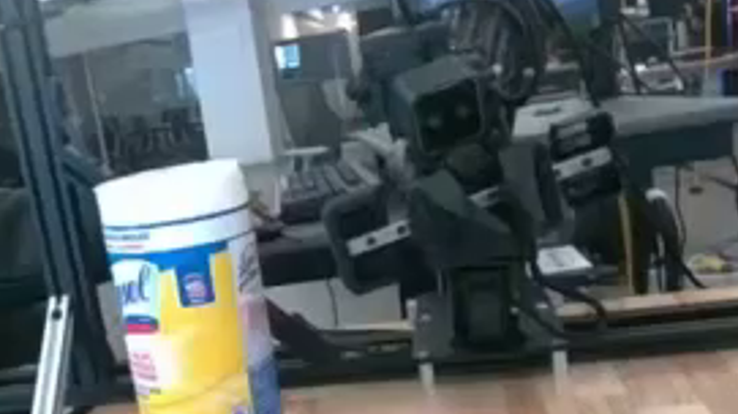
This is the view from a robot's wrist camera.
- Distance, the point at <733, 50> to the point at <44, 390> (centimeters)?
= 503.0
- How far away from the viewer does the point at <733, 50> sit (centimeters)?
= 511.4
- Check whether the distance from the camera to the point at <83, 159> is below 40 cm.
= no
